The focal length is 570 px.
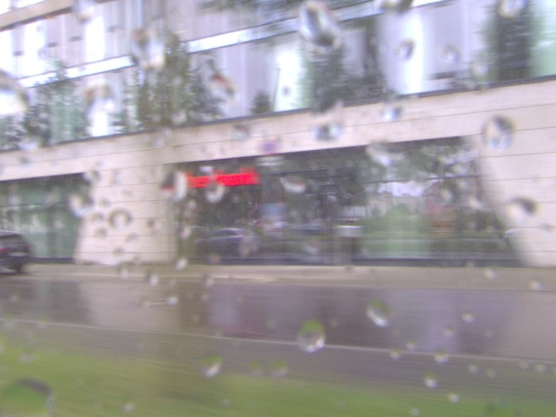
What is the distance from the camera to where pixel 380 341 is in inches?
293

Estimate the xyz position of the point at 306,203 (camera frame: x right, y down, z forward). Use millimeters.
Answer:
(935, -159, 18852)

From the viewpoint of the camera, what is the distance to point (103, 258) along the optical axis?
71.2 ft

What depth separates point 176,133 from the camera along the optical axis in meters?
3.84

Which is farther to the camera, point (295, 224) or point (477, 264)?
point (295, 224)

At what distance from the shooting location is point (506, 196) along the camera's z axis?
1503cm

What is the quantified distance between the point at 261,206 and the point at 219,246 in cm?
264

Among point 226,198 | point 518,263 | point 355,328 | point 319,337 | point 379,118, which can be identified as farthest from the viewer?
point 226,198

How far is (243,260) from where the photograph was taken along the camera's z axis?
62.2 ft

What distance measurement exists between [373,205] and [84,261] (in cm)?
1181

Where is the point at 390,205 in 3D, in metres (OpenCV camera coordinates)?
(3.37, -0.09, 16.97)

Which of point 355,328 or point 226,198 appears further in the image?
point 226,198

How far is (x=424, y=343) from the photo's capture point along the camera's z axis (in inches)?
286

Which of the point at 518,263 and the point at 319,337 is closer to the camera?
the point at 319,337

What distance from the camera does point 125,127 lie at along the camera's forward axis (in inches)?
854

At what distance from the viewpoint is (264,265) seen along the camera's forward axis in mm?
18585

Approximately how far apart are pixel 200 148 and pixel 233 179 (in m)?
1.71

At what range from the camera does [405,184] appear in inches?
663

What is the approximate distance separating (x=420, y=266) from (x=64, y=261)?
14.6m

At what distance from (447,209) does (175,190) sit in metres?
13.6

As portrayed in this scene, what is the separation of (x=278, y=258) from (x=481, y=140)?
9.63 m

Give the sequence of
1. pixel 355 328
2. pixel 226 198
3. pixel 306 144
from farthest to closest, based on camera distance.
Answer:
pixel 226 198, pixel 306 144, pixel 355 328

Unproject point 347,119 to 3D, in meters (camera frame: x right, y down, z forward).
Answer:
(2.09, -2.54, 17.12)
